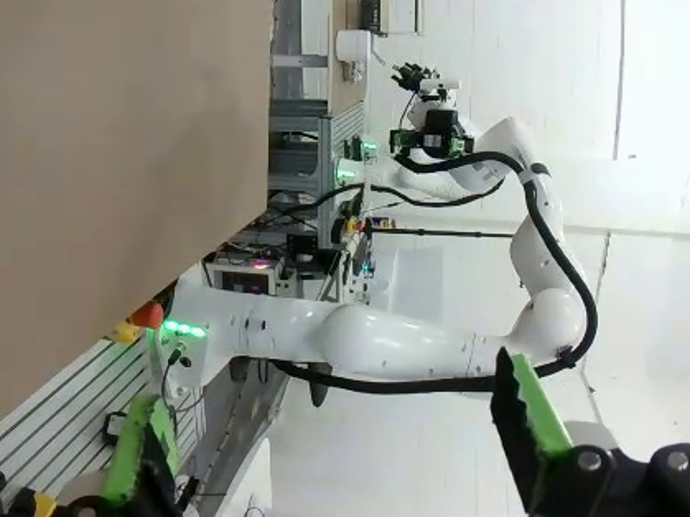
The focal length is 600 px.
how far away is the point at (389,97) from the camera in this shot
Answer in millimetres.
I'd say 3898 mm.
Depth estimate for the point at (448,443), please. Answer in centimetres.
Roughly 385.5 cm from the viewpoint.
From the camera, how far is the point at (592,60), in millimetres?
3550 mm, roughly.
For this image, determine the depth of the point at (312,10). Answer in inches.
Roughly 156.5 in from the viewpoint.
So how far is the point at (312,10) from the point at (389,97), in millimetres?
Best guess: 863 mm.
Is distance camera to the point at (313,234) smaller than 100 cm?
no
